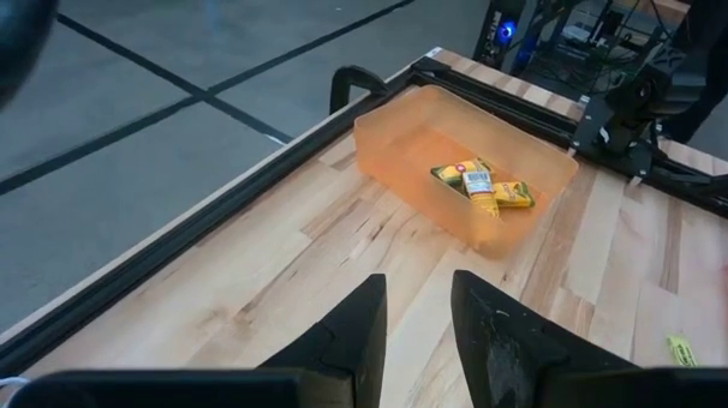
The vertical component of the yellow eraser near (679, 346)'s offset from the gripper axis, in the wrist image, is 0.215 m down.
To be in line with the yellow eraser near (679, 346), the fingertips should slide 0.305 m right.
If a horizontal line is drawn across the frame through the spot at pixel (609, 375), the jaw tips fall above it.
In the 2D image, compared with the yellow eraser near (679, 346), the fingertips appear higher.
